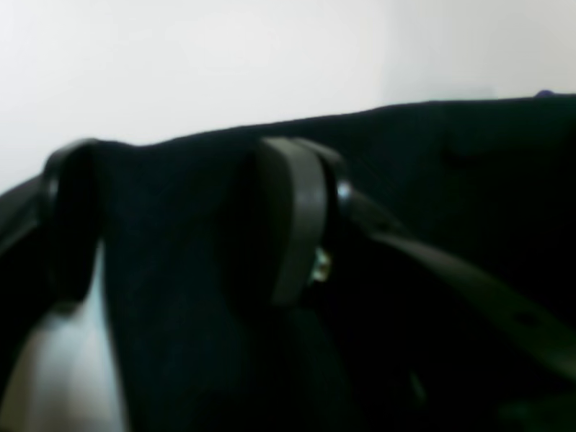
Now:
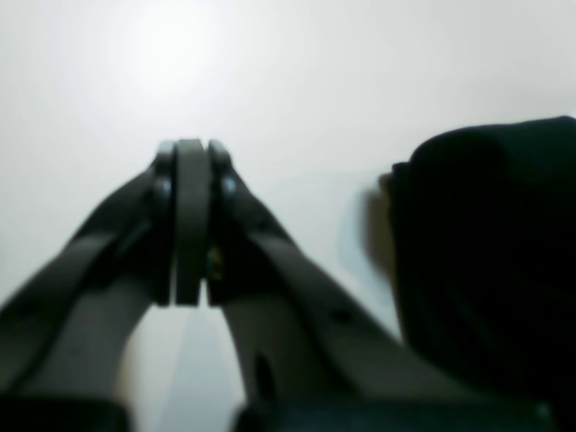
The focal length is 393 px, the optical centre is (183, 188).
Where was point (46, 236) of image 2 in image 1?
out of view
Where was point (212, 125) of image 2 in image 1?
out of view
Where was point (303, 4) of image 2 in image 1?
out of view
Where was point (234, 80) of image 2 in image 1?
out of view
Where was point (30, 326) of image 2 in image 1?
on the gripper
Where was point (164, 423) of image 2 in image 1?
out of view
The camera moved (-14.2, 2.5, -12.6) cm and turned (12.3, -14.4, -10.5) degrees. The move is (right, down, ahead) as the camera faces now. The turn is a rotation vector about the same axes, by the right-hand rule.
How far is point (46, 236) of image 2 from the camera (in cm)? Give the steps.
Same point in image 1: out of view, so can't triangulate
Estimated depth ~ 18.4 cm
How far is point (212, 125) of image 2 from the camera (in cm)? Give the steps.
Same point in image 1: out of view, so can't triangulate
Estimated depth ~ 20.6 cm
